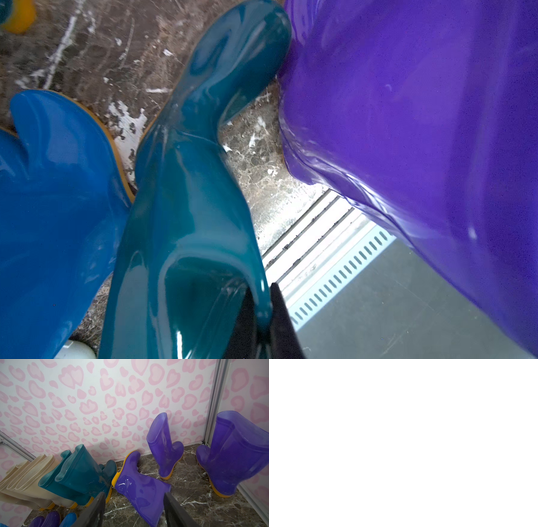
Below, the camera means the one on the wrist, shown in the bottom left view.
How far apart sideways are the gripper tips and the purple boot at (139, 486), and in what direction?
That's 0.028 metres right.
how far forward must the claw go to be level with the purple boot at (139, 486)
It's 0.250 metres.
